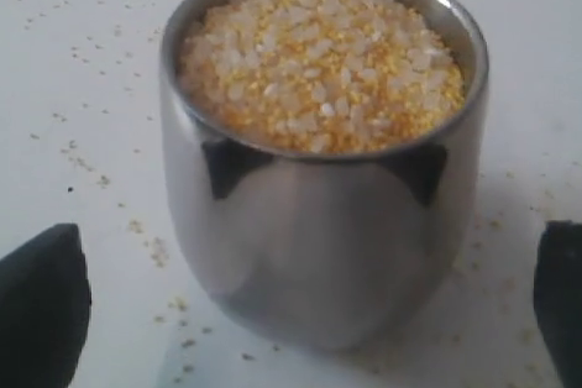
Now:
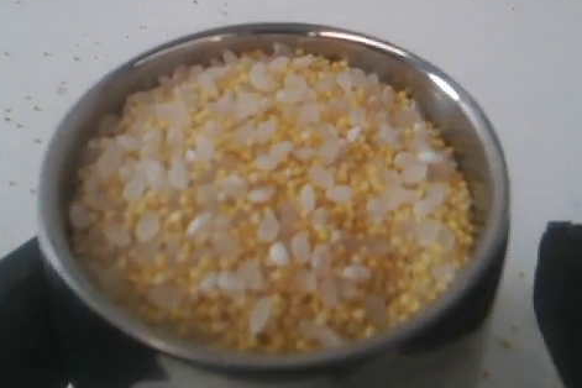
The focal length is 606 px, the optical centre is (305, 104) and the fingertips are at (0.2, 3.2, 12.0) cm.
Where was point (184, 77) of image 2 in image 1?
out of view
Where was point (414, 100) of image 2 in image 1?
[421, 15]
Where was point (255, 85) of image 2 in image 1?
[300, 2]
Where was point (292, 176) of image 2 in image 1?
[333, 62]
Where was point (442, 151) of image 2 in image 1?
[442, 49]
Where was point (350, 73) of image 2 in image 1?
out of view
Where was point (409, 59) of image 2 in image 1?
out of view
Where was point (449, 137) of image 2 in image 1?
[447, 41]
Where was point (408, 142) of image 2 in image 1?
[416, 42]
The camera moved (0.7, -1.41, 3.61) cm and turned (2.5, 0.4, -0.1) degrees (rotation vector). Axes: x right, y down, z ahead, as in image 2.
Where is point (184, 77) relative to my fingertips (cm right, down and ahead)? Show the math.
In image 1: out of view, so can't triangulate
Depth ~ 10.7 cm
Right of the camera = (x - centre x) * depth / focal length = (184 - 305) * 10.7 / 606 = -2.1 cm
Down from the camera = (y - centre y) * depth / focal length = (77 - 104) * 10.7 / 606 = -0.5 cm
Offset = (right, down, depth) - fingertips = (-2.1, -0.5, 10.7) - (0.2, 3.2, 12.0) = (-2.3, -3.7, -1.3) cm
Between the fingers? no
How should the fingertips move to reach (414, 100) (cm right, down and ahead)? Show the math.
In image 1: (421, 15)
Lens distortion: small
Without the rotation = (421, 15) rotated by (-2.5, -0.4, 0.1) degrees = (416, 42)
Parallax in y = 42 - 100 = -58 px
Pixels from centre = 42 - 104 = -62 px
Depth = (focal length * move down - pixels from centre * move ahead) / parallax = (606 * (-1.41) - (-62) * 3.61) / (-58) = (-854.46 - (-223.82)) / (-58) = -630.64 / (-58) = 10.9 cm
Right of the camera = (x - centre x) * depth / focal length = (414 - 305) * 10.9 / 606 = 2.0 cm
Down from the camera = (y - centre y) * depth / focal length = (100 - 104) * 10.9 / 606 = -0.1 cm
Offset = (right, down, depth) - fingertips = (2.0, -0.1, 10.9) - (0.2, 3.2, 12.0) = (1.8, -3.3, -1.1) cm
Between the fingers? no
